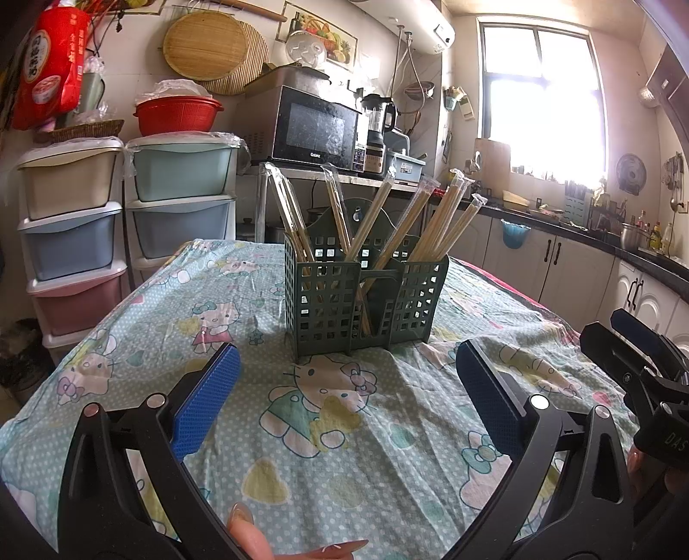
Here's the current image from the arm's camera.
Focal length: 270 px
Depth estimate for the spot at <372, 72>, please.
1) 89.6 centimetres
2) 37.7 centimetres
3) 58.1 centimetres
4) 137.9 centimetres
4
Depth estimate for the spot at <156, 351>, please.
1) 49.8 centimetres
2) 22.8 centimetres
2
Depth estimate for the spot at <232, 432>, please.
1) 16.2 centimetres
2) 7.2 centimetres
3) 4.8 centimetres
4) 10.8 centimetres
1
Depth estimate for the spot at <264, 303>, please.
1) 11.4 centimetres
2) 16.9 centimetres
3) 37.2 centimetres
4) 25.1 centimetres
3
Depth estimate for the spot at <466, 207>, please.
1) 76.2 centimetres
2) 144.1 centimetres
2
